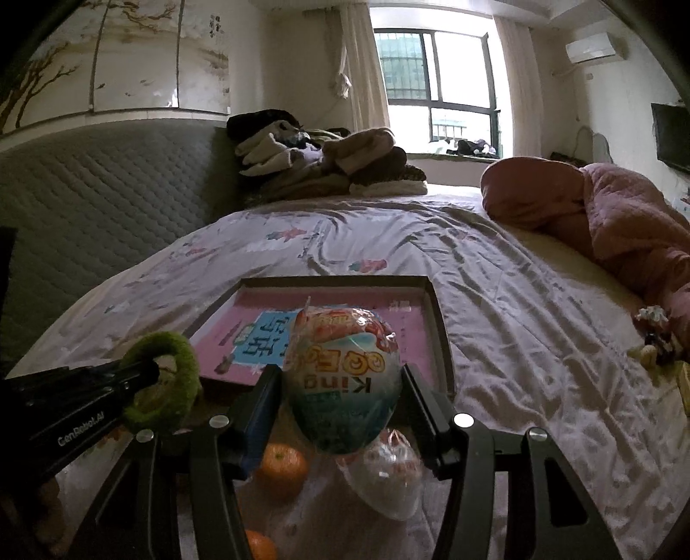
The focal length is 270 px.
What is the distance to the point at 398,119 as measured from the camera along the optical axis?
2.754 meters

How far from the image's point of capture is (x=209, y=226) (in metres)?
0.882

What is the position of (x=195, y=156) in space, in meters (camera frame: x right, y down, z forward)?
(-0.699, -0.691, 0.982)

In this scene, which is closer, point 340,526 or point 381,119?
point 340,526

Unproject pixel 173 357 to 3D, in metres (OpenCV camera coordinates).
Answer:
(-0.113, 0.038, 0.148)

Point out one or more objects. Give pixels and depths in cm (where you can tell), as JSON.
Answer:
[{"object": "bed", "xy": [496, 302], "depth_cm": 34.4}, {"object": "grey quilted headboard", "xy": [108, 185]}, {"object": "pink quilt", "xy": [604, 207]}, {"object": "air conditioner", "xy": [593, 46]}, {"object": "dark wall screen", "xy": [673, 134]}, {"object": "curtained window", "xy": [436, 73]}]

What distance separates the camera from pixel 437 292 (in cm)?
39.0

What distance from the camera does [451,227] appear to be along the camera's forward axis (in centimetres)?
62.0

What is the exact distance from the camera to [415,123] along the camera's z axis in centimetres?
273.9

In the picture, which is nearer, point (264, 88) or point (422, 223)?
point (422, 223)

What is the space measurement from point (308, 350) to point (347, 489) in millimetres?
127

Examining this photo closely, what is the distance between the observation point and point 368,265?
0.499 m

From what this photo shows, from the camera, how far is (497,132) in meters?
2.503

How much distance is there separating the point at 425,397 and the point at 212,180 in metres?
1.378

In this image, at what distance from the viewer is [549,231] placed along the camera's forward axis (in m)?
0.595

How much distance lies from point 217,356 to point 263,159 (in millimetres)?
1259

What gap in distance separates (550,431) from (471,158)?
116.68 inches

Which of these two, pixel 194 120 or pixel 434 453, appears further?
pixel 194 120
